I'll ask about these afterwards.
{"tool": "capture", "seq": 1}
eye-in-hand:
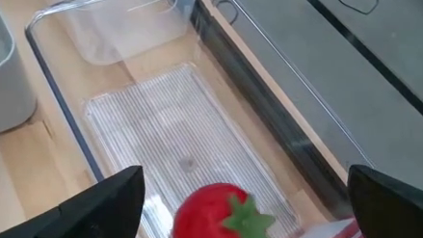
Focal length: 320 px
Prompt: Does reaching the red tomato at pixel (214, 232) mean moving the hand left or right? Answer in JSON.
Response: {"answer": "left"}

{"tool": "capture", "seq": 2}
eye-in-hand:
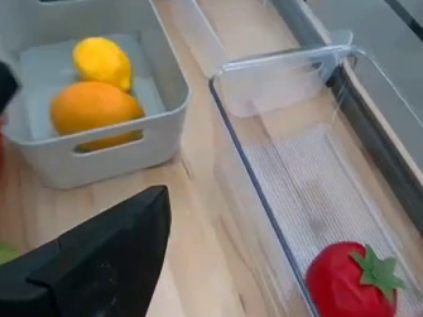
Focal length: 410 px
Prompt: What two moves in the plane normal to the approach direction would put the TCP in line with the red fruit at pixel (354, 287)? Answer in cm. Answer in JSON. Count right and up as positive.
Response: {"right_cm": 4.9, "up_cm": -14.0}

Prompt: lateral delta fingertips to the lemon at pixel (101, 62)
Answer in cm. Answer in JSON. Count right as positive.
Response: {"right_cm": -16.4}

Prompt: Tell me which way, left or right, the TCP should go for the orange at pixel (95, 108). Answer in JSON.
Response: {"answer": "left"}

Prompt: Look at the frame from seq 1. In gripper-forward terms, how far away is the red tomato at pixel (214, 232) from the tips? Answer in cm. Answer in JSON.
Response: {"answer_cm": 6.8}

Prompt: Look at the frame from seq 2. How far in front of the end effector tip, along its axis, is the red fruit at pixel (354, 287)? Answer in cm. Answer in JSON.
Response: {"answer_cm": 12.9}

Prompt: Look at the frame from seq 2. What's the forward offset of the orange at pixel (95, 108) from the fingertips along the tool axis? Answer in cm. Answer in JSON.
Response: {"answer_cm": 22.8}

